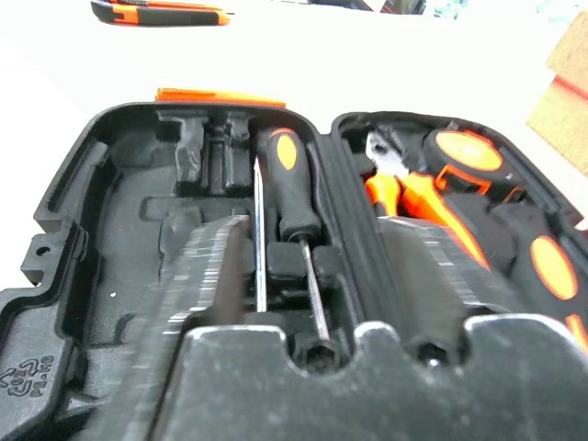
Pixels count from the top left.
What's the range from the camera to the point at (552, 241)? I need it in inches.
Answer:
About 7.9 inches from the camera.
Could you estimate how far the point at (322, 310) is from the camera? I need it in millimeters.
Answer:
The camera is 163 millimeters from the point at (322, 310).
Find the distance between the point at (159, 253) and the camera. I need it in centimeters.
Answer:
Around 17.1 centimeters.
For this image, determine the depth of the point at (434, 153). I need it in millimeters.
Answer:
The point at (434, 153) sits about 238 millimeters away.
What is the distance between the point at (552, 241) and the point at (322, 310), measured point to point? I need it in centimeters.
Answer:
I'd say 14.1 centimeters.
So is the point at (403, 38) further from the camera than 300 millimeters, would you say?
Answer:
yes
